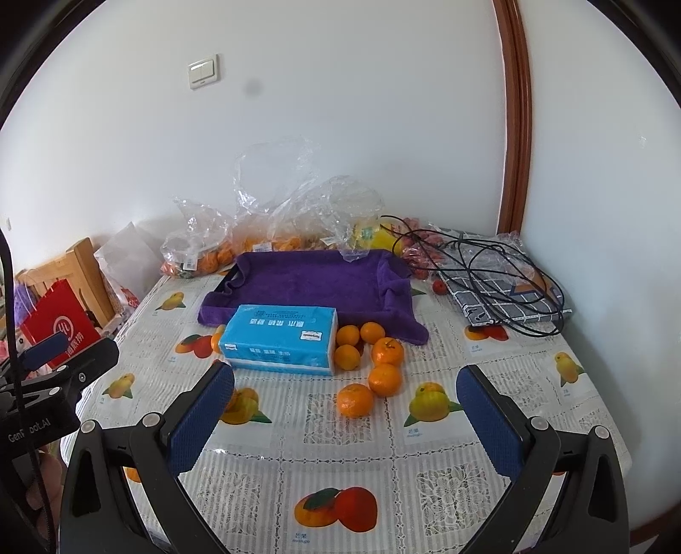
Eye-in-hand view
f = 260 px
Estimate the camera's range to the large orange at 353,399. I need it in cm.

27.9 centimetres

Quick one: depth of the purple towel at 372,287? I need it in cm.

49.6 centimetres

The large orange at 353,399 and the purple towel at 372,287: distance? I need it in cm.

25.6 centimetres

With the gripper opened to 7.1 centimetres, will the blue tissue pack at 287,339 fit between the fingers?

nope

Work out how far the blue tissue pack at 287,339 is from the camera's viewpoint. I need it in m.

0.321 metres

